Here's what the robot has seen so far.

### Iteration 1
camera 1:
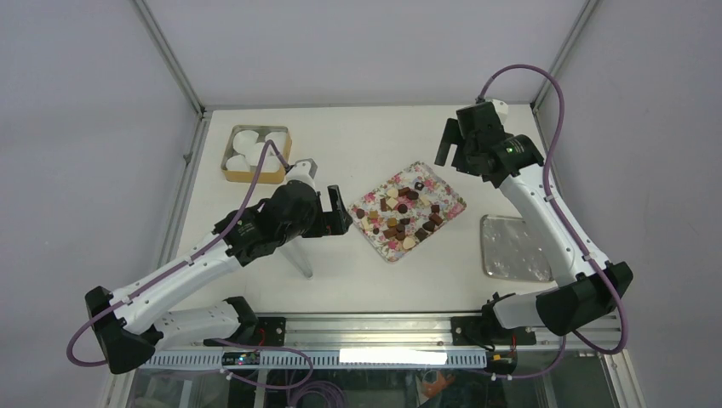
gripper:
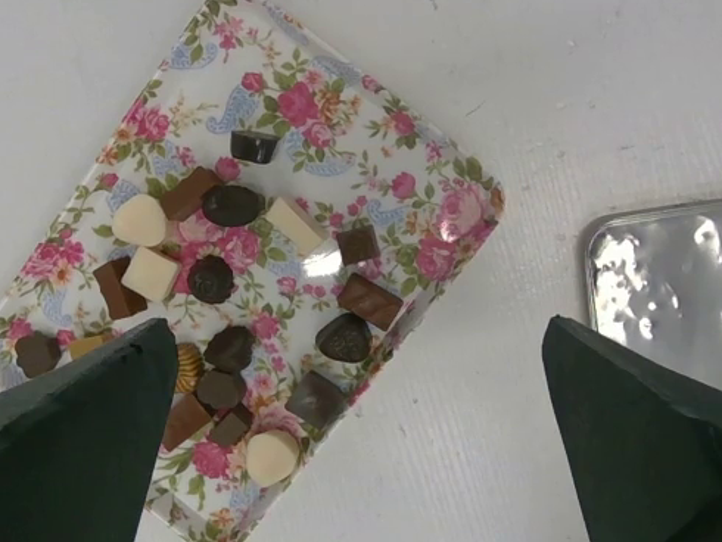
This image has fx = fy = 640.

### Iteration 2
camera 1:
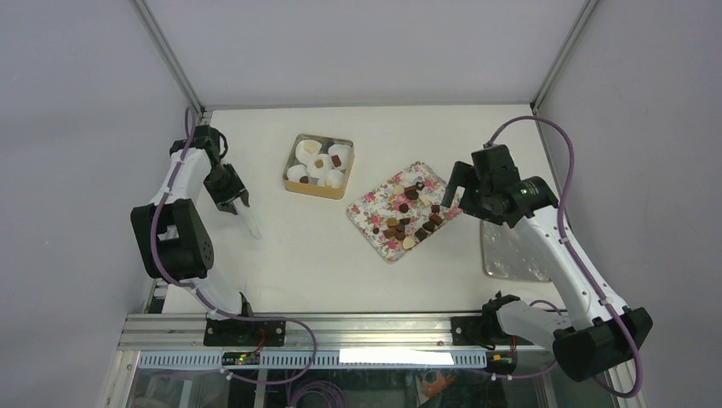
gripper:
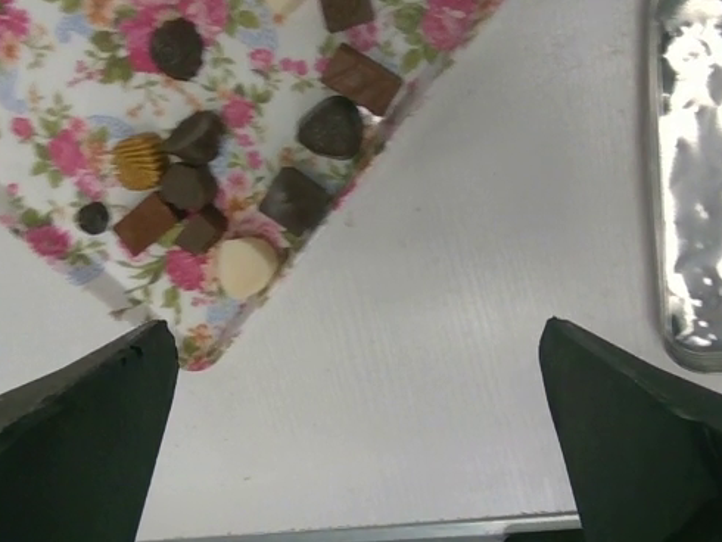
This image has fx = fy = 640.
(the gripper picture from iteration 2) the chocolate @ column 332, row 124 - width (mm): 31
